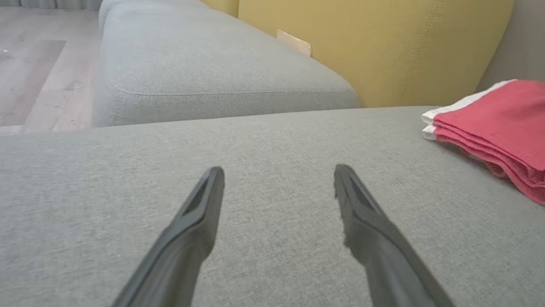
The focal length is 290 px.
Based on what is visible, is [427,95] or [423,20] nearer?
[423,20]

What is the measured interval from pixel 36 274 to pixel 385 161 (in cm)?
27.4

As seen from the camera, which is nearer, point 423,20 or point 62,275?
point 62,275

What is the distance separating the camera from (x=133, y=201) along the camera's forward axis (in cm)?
18.9

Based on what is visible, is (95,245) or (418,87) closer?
(95,245)

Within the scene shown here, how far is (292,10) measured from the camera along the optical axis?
1004 millimetres

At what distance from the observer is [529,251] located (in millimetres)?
202

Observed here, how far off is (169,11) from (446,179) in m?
1.087

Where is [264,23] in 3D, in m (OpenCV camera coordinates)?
(-0.036, -0.559, 1.206)

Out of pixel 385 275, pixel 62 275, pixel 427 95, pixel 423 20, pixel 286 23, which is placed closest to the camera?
pixel 385 275

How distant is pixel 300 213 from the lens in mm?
199

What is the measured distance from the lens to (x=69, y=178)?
0.666 feet

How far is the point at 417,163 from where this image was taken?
0.940 feet

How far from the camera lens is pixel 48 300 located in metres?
0.129

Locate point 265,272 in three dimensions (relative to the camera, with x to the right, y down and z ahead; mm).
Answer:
(-4, 65, 157)

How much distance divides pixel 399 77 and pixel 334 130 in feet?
1.358

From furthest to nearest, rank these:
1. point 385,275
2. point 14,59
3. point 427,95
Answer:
point 14,59 > point 427,95 > point 385,275

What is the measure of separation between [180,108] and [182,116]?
0.015 meters

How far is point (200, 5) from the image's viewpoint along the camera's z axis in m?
1.545

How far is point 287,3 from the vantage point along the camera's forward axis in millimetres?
1032

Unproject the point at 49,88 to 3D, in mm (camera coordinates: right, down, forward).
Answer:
(-963, -283, 1213)

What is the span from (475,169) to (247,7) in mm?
1327

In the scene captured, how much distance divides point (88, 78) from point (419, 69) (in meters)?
1.439
